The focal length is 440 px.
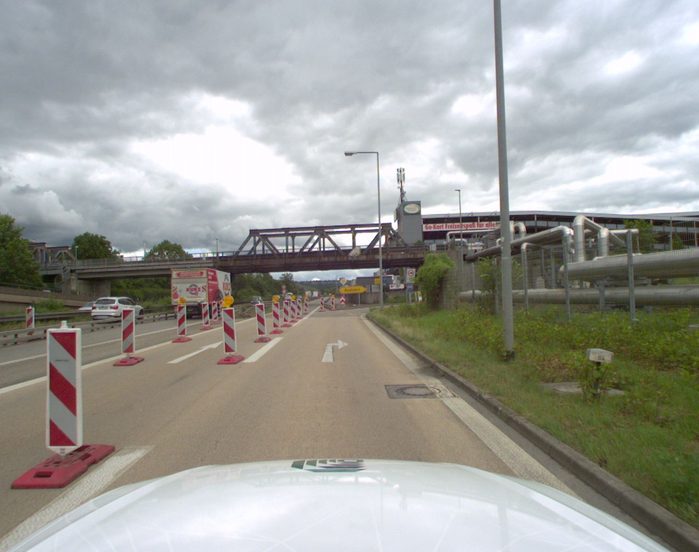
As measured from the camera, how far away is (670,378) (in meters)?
6.70

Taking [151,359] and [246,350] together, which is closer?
[151,359]

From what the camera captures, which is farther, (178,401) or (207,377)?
(207,377)

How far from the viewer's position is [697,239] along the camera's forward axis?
9837 mm

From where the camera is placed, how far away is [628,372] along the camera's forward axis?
6557 mm

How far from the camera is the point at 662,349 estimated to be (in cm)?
783

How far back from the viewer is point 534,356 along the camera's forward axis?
9.04 m

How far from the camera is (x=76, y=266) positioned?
216 ft

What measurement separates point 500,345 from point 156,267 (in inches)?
2551

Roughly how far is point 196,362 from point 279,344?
12.7 feet

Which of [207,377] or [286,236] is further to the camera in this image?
[286,236]

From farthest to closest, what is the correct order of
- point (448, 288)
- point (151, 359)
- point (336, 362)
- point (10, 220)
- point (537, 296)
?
point (10, 220), point (448, 288), point (537, 296), point (151, 359), point (336, 362)

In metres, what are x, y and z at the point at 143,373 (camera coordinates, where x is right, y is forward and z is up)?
(-4.20, 8.67, -1.96)

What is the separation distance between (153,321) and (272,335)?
15257 mm

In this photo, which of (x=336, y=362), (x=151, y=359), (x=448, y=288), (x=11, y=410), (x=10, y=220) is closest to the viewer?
(x=11, y=410)

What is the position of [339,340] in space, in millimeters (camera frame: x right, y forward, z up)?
(-369, 14859, -2156)

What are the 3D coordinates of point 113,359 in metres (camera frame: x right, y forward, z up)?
(-5.96, 10.70, -2.08)

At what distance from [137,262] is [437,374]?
66.5 m

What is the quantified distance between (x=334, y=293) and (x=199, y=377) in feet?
114

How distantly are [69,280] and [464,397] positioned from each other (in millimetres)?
73655

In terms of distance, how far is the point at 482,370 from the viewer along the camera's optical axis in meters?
7.61

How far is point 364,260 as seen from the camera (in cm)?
6480

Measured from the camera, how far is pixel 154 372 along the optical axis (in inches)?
346
